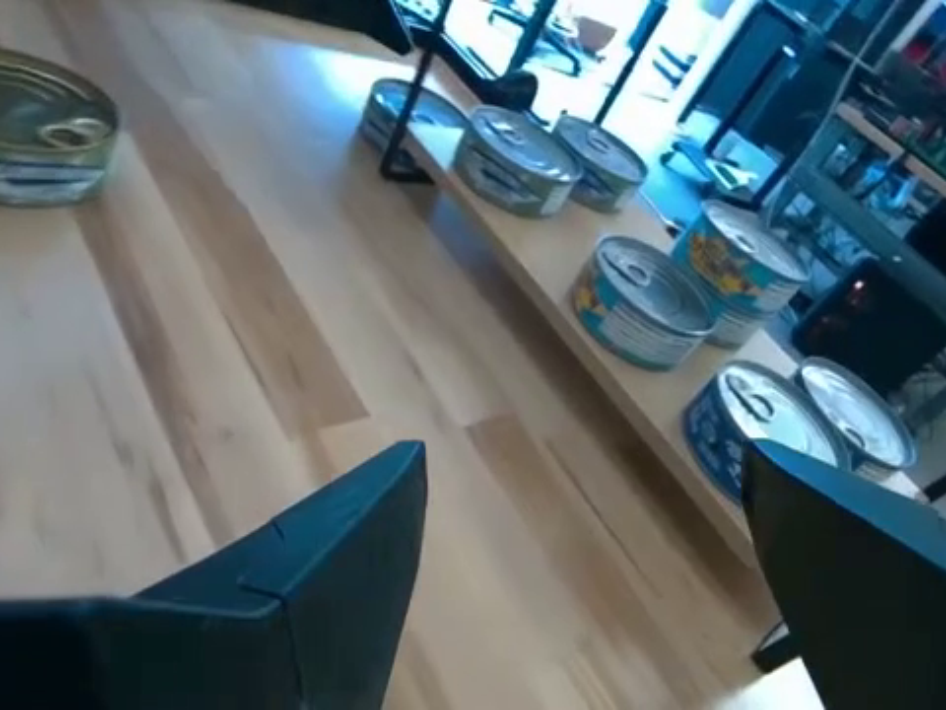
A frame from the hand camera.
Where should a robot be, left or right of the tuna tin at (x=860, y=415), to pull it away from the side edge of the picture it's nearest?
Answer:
Left
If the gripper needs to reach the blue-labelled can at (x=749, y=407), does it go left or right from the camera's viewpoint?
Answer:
Right
